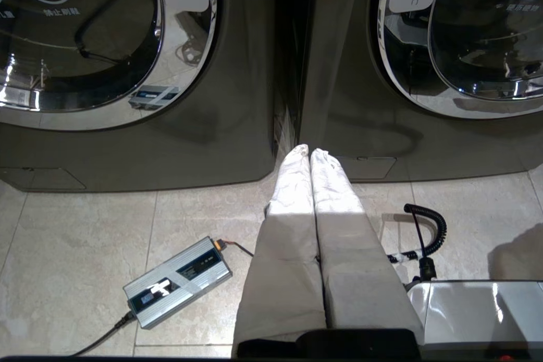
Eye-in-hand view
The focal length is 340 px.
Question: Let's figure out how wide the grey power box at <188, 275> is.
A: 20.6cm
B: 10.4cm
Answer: B

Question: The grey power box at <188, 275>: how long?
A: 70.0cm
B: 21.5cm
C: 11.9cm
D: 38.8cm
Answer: B

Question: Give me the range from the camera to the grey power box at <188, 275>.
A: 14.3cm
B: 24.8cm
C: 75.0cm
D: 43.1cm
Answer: C

